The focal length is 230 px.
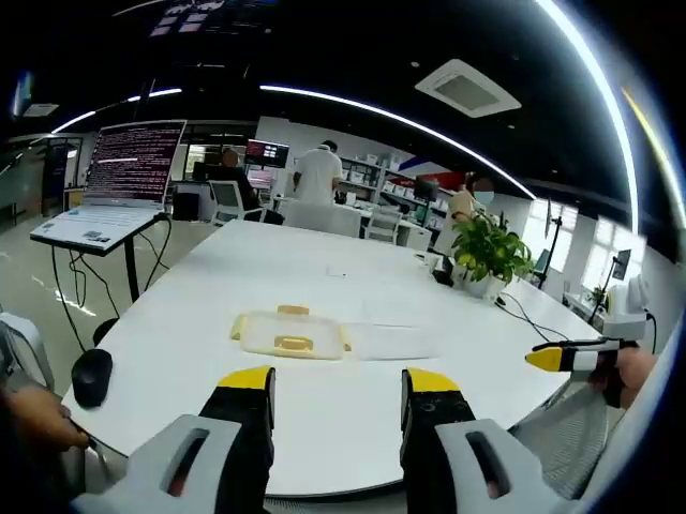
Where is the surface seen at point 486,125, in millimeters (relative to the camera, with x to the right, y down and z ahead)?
(2704, -2570, 2909)

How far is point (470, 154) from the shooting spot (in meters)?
4.429

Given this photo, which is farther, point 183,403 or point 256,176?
point 256,176

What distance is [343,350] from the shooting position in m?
0.375

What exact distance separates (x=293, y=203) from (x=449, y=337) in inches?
42.66

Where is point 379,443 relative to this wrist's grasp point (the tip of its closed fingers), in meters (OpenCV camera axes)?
(0.052, 0.167, 0.086)

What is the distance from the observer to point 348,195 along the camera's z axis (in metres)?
5.526

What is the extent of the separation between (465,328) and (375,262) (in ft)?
1.546

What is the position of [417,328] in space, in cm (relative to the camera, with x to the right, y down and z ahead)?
(18.5, 14.8, 49.9)

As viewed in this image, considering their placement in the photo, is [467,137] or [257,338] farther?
[467,137]

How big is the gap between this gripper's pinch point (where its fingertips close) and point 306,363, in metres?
0.233

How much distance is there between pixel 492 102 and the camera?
1690mm

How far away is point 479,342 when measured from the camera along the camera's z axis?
0.478 m

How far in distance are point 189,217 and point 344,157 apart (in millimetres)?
3936

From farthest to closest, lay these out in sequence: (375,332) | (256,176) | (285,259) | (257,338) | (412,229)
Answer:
(412,229) > (256,176) > (285,259) > (375,332) > (257,338)

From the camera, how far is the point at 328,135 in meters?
5.223

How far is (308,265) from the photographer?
73.1 centimetres

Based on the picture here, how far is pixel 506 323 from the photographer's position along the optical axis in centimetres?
60.5

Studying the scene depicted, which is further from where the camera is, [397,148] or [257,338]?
[397,148]

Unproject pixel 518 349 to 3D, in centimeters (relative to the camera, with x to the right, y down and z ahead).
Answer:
(50.6, 23.8, 45.7)

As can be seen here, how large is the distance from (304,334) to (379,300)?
27.4 cm

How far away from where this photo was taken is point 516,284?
125.0cm

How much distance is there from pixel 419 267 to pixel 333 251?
42.1 centimetres

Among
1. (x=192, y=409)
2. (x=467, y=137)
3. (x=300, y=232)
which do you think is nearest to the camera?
(x=192, y=409)

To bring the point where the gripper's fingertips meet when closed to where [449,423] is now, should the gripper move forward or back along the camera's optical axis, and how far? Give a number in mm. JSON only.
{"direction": "back", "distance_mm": 67}

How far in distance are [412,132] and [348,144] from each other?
5.582 feet

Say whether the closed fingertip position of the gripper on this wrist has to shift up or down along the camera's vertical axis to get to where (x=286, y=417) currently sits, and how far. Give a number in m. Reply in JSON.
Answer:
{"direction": "down", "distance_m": 0.135}
